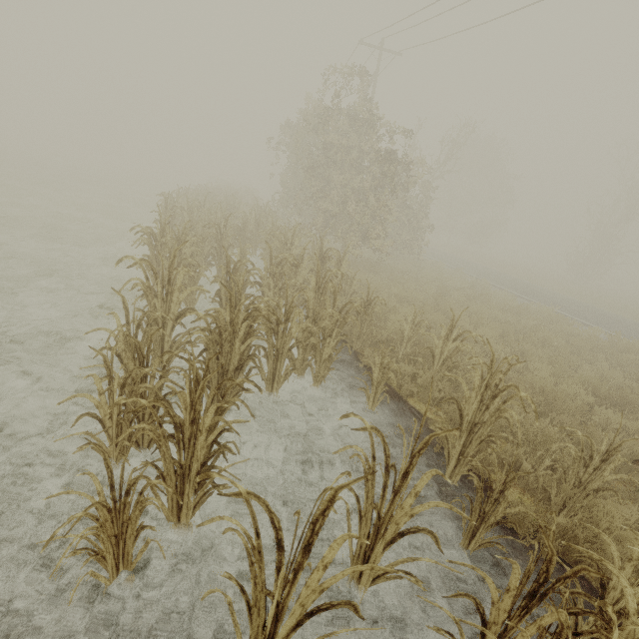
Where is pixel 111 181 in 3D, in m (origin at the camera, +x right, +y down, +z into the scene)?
(-17.92, -11.90, 27.50)

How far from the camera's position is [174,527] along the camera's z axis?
2.87m

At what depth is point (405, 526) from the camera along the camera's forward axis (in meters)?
3.46

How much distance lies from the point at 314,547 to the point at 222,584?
0.87 m

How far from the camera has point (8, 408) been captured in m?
3.81

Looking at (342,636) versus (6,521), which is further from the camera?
(6,521)

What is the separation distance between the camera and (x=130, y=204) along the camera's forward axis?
19.4 m

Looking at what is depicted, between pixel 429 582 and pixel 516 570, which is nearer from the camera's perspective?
pixel 516 570

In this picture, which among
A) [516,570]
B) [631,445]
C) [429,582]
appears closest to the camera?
[516,570]

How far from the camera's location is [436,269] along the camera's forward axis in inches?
703

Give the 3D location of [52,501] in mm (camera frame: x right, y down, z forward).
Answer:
(-2482, 1693, 2969)

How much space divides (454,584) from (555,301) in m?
19.5

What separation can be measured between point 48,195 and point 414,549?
21.3 metres

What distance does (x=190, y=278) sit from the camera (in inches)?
269

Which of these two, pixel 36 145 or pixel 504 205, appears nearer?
pixel 504 205

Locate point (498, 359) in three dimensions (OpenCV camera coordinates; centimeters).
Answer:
(449, 101, 801)

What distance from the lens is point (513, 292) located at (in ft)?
59.6

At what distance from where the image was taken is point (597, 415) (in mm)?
5785

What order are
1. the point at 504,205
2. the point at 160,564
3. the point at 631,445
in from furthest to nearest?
the point at 504,205, the point at 631,445, the point at 160,564

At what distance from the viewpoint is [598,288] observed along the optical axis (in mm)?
32750
